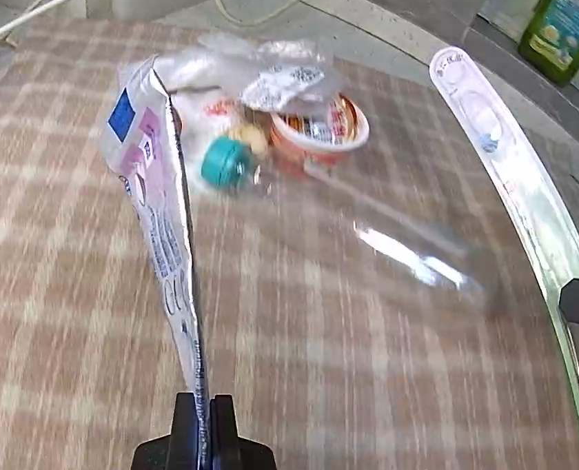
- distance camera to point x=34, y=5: 335mm.
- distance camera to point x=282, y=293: 246mm.
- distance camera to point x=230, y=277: 242mm.
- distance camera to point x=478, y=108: 216mm.
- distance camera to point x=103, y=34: 369mm.
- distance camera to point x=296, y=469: 185mm.
